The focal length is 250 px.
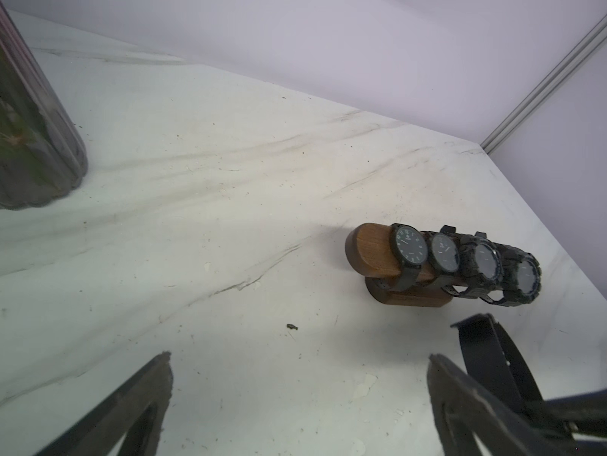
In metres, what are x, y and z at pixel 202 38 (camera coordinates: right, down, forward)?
(-0.195, -0.340, 0.486)

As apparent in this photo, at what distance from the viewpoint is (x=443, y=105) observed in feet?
2.230

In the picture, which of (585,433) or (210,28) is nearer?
(585,433)

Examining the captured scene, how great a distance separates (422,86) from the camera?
63.1cm

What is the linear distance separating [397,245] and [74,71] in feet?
1.631

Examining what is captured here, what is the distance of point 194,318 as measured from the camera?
9.36 inches

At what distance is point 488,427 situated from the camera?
67 mm

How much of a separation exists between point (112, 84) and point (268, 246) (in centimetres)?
33.6

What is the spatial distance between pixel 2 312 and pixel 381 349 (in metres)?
0.336

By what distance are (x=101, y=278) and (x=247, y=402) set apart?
0.545 feet

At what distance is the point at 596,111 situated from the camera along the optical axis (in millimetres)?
591

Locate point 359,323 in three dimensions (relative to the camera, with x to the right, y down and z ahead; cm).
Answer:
(6.4, 10.2, 29.4)

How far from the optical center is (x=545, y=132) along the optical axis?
0.679 metres

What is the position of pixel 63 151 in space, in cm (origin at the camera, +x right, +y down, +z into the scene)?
(-23.0, -6.8, 24.2)

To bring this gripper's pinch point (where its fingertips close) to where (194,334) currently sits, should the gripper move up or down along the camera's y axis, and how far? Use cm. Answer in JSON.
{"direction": "down", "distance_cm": 4.0}

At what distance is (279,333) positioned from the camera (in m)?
0.257

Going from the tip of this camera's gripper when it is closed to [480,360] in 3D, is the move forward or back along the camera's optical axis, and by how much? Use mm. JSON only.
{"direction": "forward", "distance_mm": 62}

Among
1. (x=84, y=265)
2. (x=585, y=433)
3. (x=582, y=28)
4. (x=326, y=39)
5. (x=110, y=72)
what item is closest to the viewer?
(x=585, y=433)

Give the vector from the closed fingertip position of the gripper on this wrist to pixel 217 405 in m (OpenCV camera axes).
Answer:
(-0.069, 0.085, 0.113)

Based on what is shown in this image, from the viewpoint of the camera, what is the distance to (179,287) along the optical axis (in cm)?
24.9

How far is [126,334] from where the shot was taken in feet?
0.701

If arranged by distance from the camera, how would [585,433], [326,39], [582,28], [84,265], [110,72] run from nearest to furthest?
1. [585,433]
2. [84,265]
3. [110,72]
4. [326,39]
5. [582,28]

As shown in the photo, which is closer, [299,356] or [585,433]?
[585,433]

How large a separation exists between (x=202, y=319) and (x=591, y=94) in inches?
36.68

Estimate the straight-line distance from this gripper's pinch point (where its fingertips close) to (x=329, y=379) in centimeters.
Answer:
17.8

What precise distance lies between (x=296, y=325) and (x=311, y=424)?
0.259 feet
